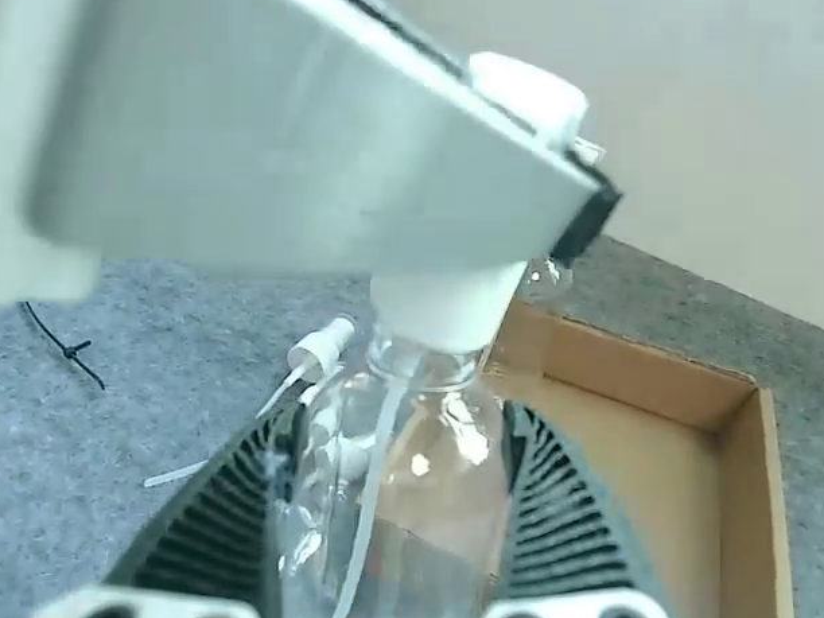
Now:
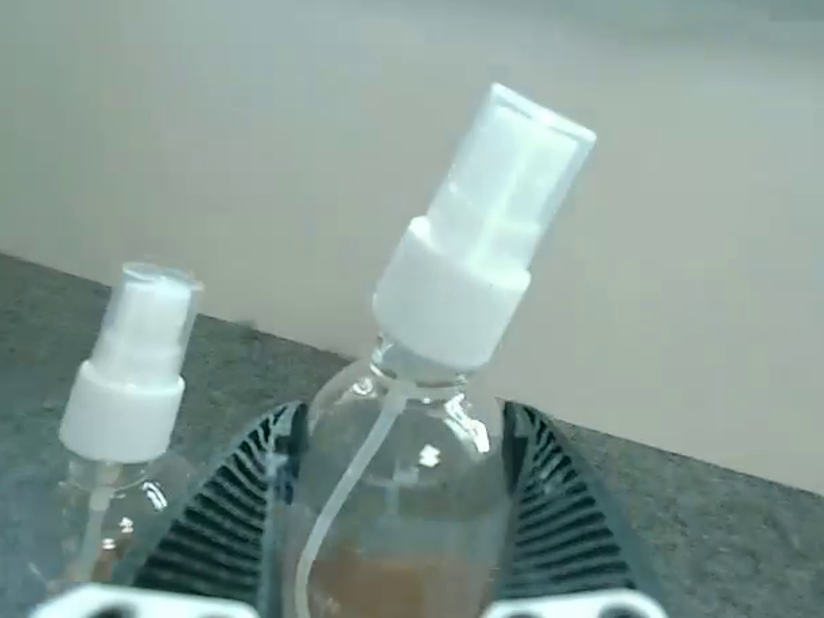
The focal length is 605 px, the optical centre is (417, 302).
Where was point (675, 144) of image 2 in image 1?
out of view
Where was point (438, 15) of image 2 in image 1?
out of view
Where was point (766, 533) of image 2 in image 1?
out of view
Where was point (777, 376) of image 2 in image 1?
out of view
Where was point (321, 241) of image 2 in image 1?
[600, 138]
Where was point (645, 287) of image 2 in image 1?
out of view
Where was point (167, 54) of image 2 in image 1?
out of view
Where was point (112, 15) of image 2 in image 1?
out of view
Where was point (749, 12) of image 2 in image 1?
out of view
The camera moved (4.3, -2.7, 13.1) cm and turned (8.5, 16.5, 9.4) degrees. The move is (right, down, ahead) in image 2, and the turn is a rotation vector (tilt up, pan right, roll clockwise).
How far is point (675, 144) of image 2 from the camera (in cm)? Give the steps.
In image 1: out of view, so can't triangulate
Depth by eye ≈ 28.4 cm
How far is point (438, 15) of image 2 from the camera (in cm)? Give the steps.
In image 1: out of view, so can't triangulate
Depth by eye ≈ 29.6 cm
